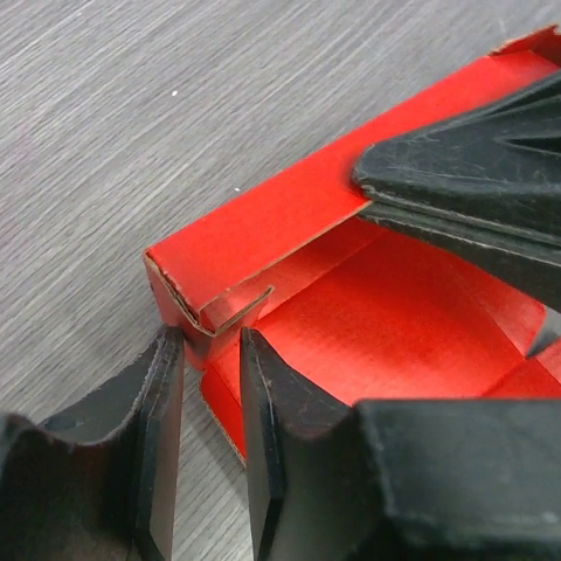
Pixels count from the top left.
If we only count the gripper's forward direction, how far is the box at 396,316 from the fingertips in inches? Number only. Answer: 1.2
How far sideways must you move the gripper to be aligned with the box at 396,316 in inches? Answer: 3.1 right
